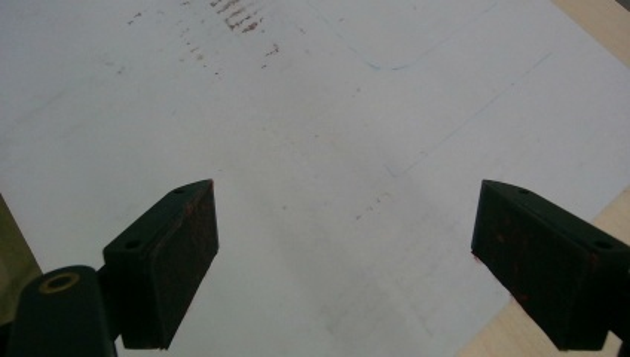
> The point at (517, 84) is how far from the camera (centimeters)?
29.5 centimeters.
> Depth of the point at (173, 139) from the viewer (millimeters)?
266 millimeters.
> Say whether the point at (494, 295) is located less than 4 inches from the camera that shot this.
No.
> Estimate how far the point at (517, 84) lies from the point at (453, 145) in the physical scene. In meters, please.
0.090 meters.
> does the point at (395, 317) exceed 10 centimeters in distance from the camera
Yes.
